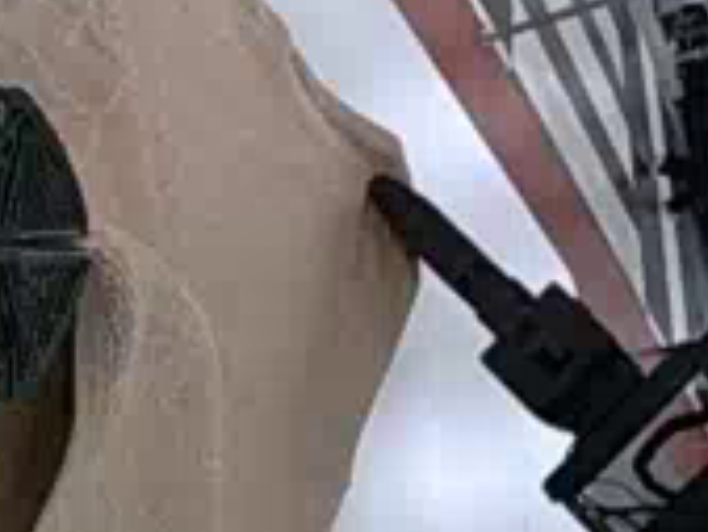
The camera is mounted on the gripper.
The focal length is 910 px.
**Depth of the point at (x=559, y=115) from the viewer in meters?**
4.487 m

**Range to the point at (x=668, y=437) in meters?**
0.408 m

**Please tell me the depth of the point at (x=450, y=23) as seen from the camera. Answer in meters.**
3.330 m

**Taking depth into account, what's the distance between the point at (x=450, y=23) and the point at (x=668, y=437) in meters?**
3.090 m

**What's nearer the camera in this picture, the point at (x=408, y=529) or the point at (x=240, y=119)?**
The point at (x=240, y=119)

**what is distance of the point at (x=358, y=52) to the camera
Answer in meters.**
0.594 m

